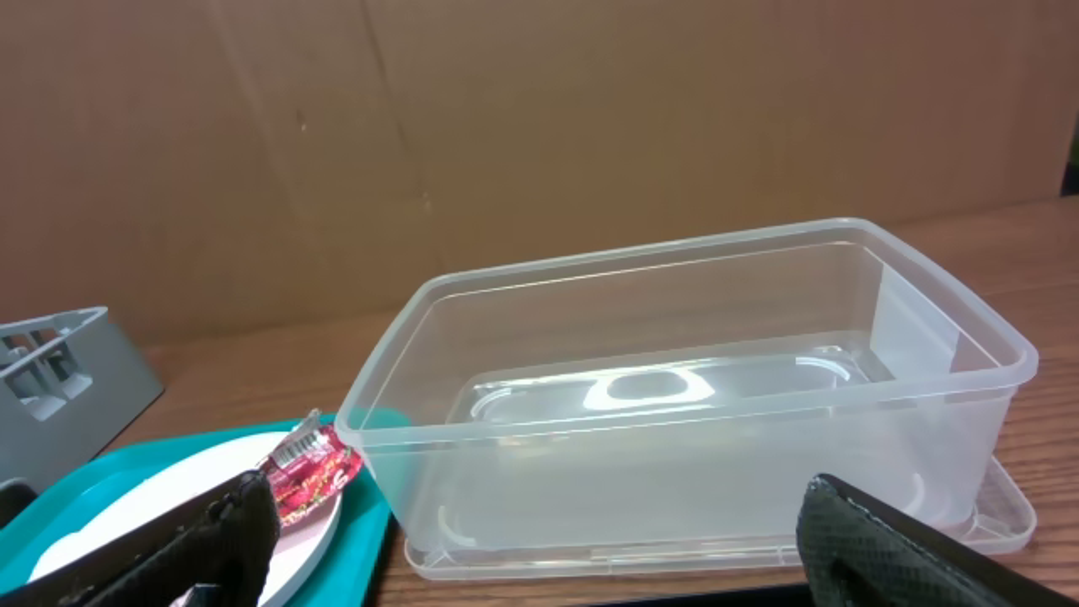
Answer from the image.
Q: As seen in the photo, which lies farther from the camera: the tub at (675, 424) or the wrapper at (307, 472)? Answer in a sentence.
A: Out of the tub at (675, 424) and the wrapper at (307, 472), the one further from the camera is the wrapper.
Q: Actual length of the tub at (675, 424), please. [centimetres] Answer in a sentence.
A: From one end to the other, the tub at (675, 424) is roughly 30.3 cm.
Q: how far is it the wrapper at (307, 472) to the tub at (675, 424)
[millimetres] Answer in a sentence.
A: The segment joining the wrapper at (307, 472) and the tub at (675, 424) has a length of 245 mm.
